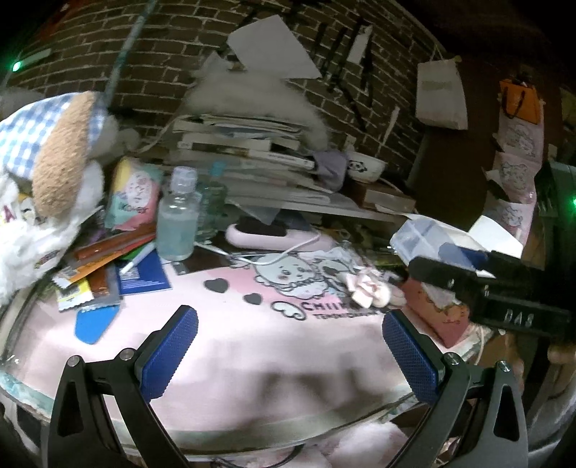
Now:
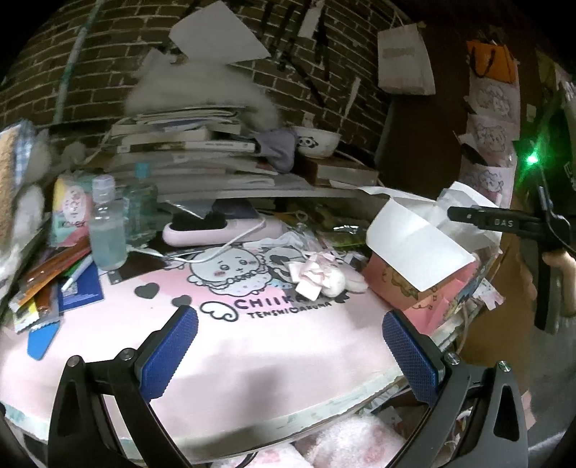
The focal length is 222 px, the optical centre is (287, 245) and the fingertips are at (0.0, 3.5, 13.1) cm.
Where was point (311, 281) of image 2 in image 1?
[365, 291]
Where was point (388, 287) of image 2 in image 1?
[422, 303]
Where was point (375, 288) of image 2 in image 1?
[410, 303]
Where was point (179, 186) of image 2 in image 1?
[243, 191]
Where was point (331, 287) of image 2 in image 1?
[380, 298]
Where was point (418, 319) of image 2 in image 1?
[446, 333]
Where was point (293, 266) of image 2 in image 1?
[348, 276]
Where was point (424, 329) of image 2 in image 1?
[449, 342]
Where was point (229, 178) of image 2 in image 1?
[290, 190]
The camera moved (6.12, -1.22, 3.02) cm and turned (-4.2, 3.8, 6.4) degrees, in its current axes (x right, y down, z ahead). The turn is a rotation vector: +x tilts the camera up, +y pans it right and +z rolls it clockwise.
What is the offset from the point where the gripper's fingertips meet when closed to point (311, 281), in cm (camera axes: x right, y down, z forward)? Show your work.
In image 1: (365, 291)
Lens distortion: too large to triangulate
Estimated depth ~ 25.7 cm
Right of the camera = (x - centre x) * depth / focal length = (311 - 287) * 25.7 / 222 = 2.8 cm
Down from the camera = (y - centre y) * depth / focal length = (281 - 245) * 25.7 / 222 = 4.2 cm
From the fingertips = (right, down, depth) - fingertips = (2.8, 4.2, 25.7) - (0.0, 3.5, 13.1) = (2.8, 0.7, 12.6) cm
Would closing now pinch that exact spot? no
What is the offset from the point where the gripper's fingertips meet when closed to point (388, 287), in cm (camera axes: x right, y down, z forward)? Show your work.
In image 1: (422, 303)
Lens distortion: too large to triangulate
Estimated depth ~ 29.1 cm
Right of the camera ~ 14.5 cm
Down from the camera ~ 6.0 cm
From the fingertips = (right, down, depth) - fingertips = (14.5, 6.0, 29.1) - (0.0, 3.5, 13.1) = (14.5, 2.5, 16.0) cm
Would closing now pinch that exact spot? no
